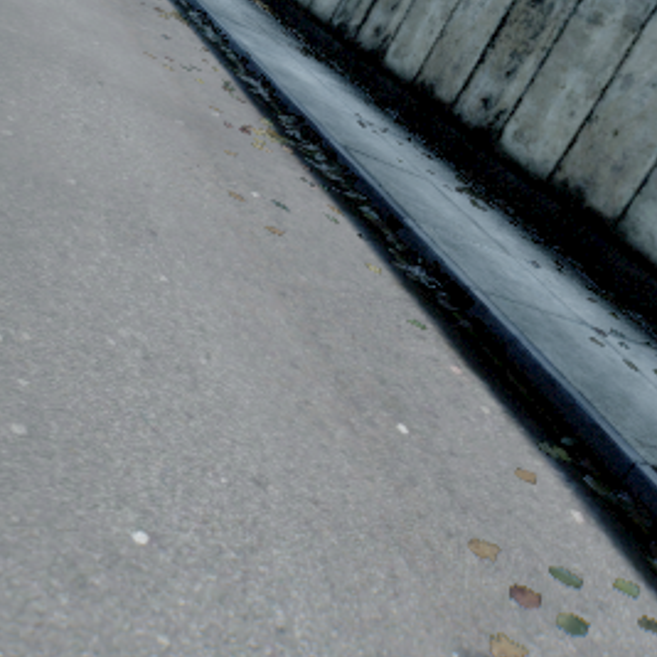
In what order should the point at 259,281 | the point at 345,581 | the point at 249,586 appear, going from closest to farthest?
the point at 249,586, the point at 345,581, the point at 259,281

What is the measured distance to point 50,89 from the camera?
5743 millimetres

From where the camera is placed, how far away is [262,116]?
28.1 feet

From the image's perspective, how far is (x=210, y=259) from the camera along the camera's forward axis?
467cm

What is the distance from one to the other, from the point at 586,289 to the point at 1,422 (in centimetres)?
680

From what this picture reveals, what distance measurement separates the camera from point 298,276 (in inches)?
203

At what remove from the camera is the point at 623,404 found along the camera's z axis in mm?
5645

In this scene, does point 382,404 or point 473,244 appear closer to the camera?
point 382,404

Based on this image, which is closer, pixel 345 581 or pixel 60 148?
pixel 345 581

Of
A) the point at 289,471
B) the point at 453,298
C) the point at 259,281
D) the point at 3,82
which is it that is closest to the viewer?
the point at 289,471

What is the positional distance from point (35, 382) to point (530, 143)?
836 cm

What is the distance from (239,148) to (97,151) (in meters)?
2.01

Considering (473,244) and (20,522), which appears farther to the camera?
(473,244)

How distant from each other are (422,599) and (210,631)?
0.94m

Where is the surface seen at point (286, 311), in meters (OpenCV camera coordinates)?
(-0.24, -0.13, 4.62)

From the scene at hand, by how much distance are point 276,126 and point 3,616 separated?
696 centimetres

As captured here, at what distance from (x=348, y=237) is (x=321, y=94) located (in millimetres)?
4950

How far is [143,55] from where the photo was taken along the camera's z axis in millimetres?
8223

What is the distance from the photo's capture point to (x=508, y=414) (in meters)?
5.01

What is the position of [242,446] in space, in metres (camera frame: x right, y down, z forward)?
(-0.35, 0.44, 3.34)

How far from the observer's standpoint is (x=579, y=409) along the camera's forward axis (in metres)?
5.21

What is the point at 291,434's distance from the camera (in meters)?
3.60

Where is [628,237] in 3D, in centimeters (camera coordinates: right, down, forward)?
(329, -105, 861)
